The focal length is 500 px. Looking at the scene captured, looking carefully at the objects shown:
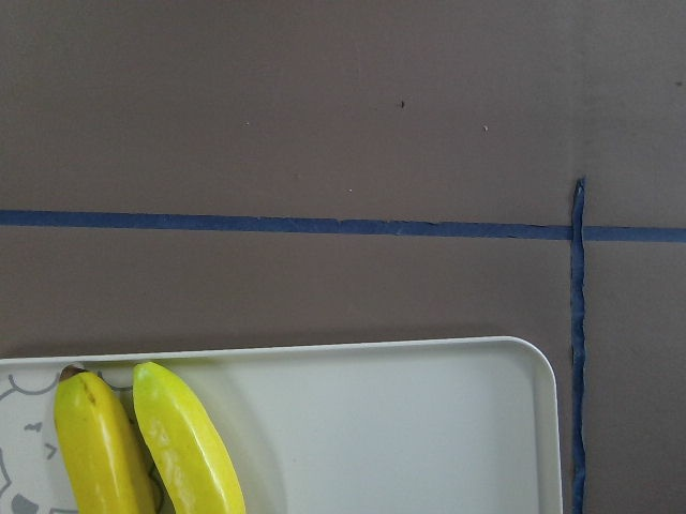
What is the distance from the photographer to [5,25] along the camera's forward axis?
33.0cm

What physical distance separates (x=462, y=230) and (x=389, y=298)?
0.226 ft

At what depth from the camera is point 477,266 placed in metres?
0.343

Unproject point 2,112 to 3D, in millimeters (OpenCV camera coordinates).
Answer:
(-225, -97, 327)

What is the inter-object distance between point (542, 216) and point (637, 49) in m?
0.143

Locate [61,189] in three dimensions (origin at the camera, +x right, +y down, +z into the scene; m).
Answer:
(-0.185, -0.047, 0.327)

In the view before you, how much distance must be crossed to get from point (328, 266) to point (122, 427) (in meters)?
0.160

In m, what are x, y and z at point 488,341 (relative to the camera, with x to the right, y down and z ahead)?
(0.096, 0.054, 0.331)

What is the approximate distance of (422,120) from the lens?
34.6cm

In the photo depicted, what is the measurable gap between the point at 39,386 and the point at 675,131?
0.469 metres

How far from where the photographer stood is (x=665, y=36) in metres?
0.361

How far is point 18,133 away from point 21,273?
9.3 centimetres

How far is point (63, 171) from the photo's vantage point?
32.8 cm

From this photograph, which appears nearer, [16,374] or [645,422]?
[16,374]

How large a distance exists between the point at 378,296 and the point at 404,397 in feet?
0.229

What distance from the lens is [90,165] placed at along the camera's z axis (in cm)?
32.9

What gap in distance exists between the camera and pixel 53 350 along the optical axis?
32.1 cm

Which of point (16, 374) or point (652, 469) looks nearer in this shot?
point (16, 374)

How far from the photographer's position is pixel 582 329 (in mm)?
346

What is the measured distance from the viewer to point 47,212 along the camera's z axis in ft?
1.068
